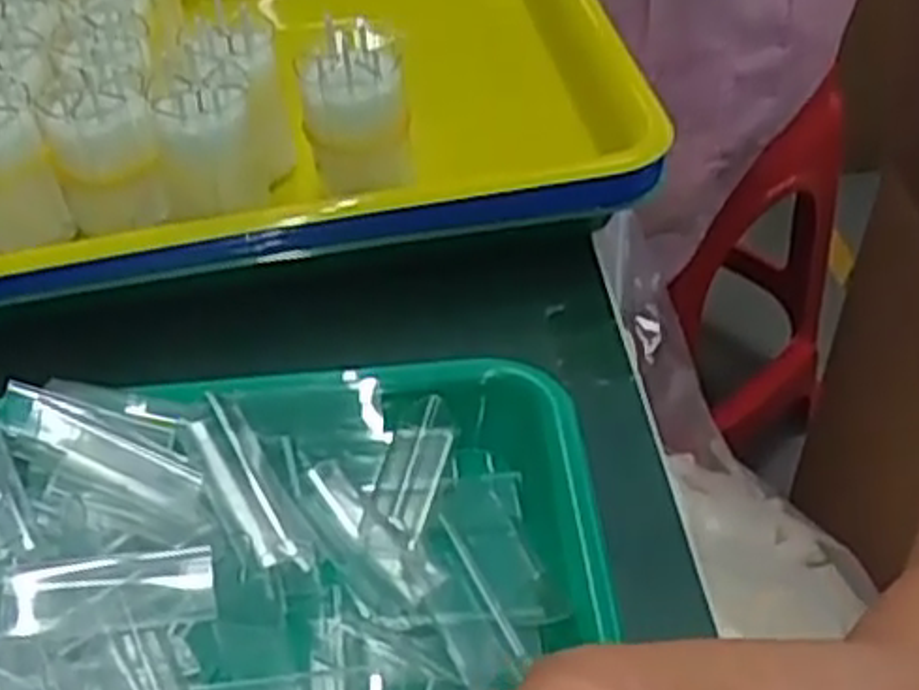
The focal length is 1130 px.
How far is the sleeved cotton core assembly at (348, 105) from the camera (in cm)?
43.4
